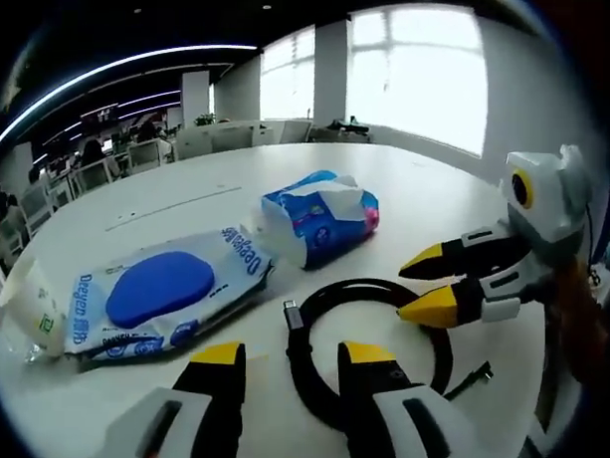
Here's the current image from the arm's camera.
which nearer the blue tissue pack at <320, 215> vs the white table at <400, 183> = the blue tissue pack
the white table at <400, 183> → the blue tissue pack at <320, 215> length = 0.433 meters
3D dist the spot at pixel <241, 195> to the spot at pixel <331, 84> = 2.574 meters
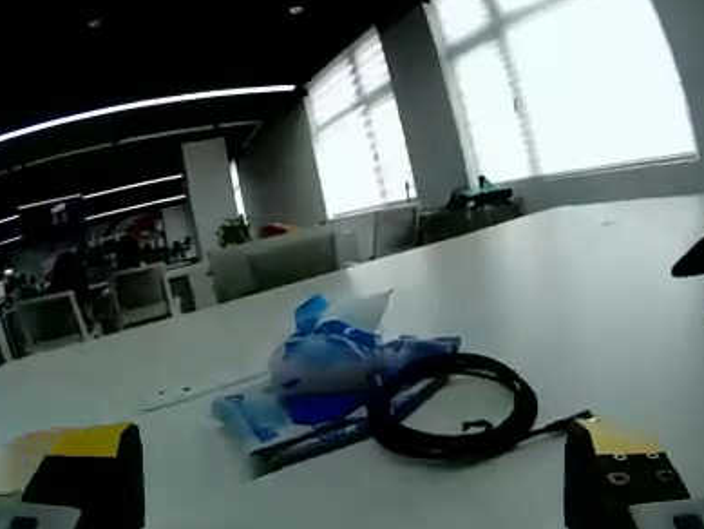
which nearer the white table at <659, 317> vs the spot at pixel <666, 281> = the white table at <659, 317>
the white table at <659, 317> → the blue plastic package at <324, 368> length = 0.350 meters
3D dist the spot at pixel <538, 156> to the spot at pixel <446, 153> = 0.889 meters
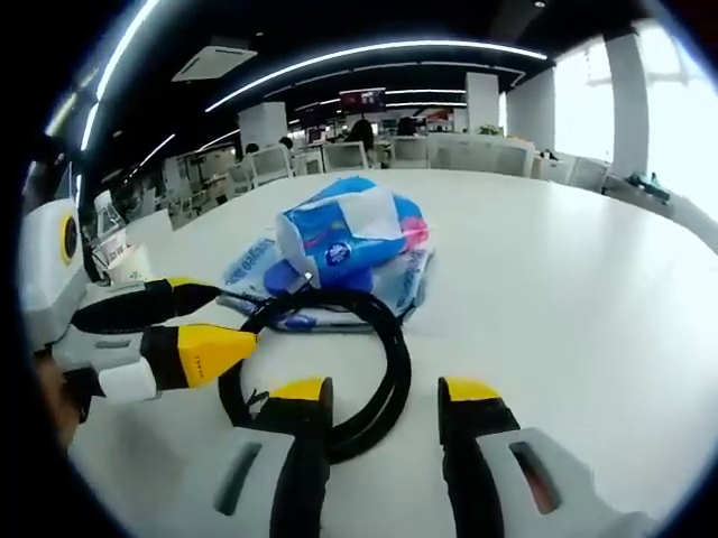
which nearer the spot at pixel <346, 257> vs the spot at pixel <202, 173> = the spot at pixel <346, 257>
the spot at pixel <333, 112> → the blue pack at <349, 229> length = 5.277 meters
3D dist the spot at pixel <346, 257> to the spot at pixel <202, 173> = 5.777 meters
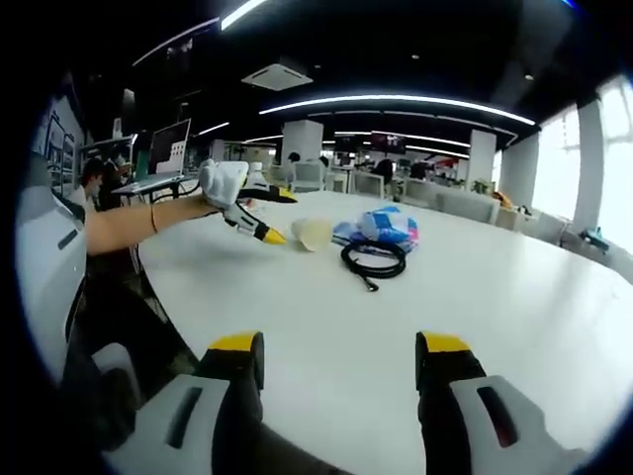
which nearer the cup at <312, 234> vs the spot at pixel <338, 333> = the spot at pixel <338, 333>
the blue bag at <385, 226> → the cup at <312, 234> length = 0.175 meters
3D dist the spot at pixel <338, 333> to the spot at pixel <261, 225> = 0.234 meters
